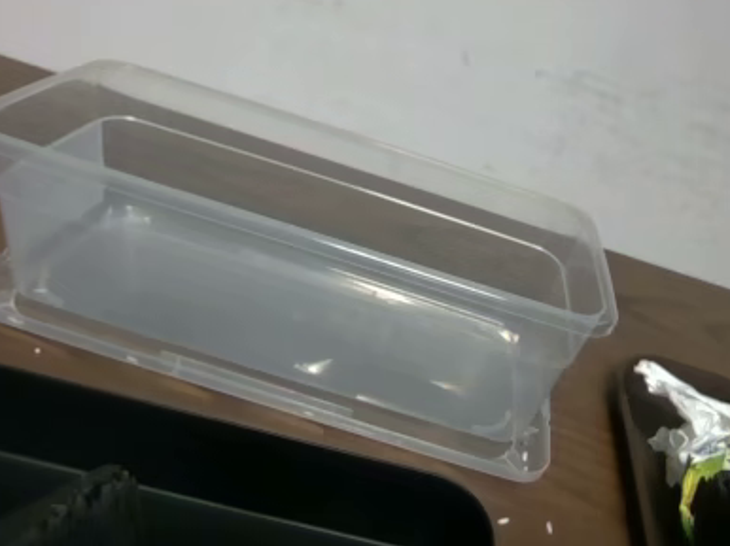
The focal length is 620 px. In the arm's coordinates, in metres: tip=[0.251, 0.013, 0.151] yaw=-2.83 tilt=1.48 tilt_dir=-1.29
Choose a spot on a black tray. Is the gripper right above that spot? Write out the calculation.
Black tray: pixel (311, 533)
Spot straight below the gripper: below the picture
Error right in the picture ≈ -0.001 m
Error up in the picture ≈ 0.105 m
Picture right, in the arm's axes = (cos(yaw), sin(yaw)) = (cos(-2.83), sin(-2.83)) = (-0.952, -0.307)
Picture up, in the arm's axes = (-sin(yaw), cos(yaw)) = (0.307, -0.952)
Move = error right × picture right + error up × picture up = -0.001 × (-0.952, -0.307) + 0.105 × (0.307, -0.952) = (0.033, -0.100) m
Target = tip + move = (0.251, 0.013) + (0.033, -0.100) = (0.284, -0.087) m
Distance to move = √(0.033² + (-0.100)²) = 0.105 m
Lined up (within 0.02 m)? 0.105 ≥ 0.02, so no
